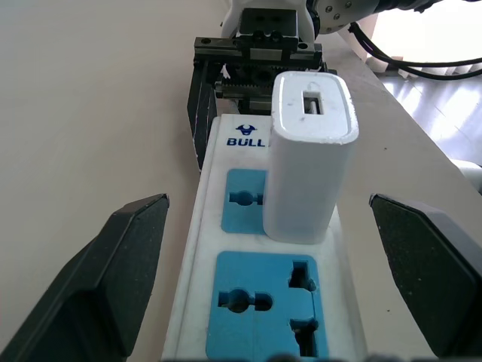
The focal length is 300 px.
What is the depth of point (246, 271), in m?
0.10
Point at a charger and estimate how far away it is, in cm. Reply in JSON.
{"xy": [308, 151], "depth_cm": 8.3}
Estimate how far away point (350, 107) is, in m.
0.09
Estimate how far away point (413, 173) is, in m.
0.18
